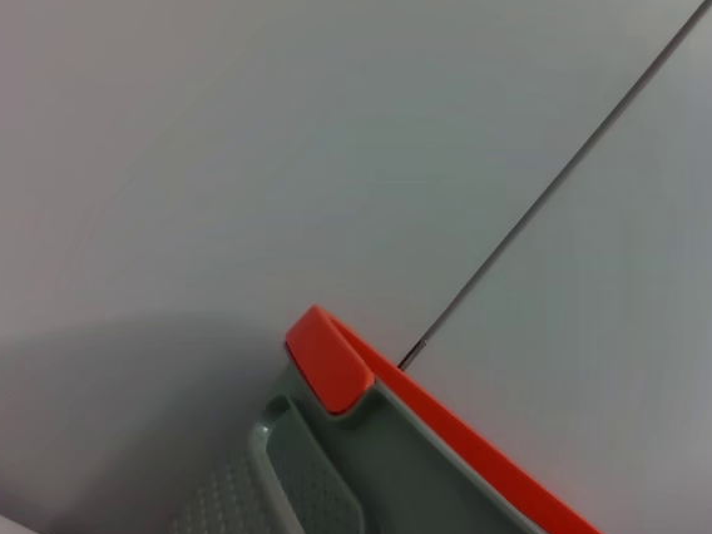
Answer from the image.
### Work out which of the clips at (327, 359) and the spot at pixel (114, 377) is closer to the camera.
clips at (327, 359)

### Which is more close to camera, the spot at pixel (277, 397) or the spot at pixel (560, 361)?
spot at pixel (277, 397)

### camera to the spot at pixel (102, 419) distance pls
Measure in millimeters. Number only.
426

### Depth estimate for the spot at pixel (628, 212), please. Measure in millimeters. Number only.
522

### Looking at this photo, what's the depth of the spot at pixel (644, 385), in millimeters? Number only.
564

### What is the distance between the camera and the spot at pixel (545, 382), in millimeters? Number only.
532

